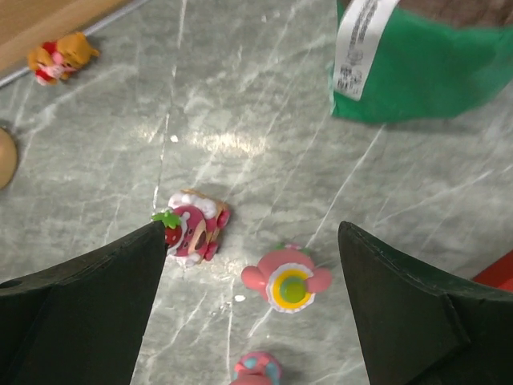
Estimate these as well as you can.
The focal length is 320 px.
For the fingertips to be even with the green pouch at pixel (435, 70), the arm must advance 6 cm.
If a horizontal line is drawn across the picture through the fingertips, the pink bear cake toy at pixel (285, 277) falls below it.
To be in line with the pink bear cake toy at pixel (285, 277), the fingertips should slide 2 cm to the right.
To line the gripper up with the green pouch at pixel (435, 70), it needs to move 9 cm to the right.
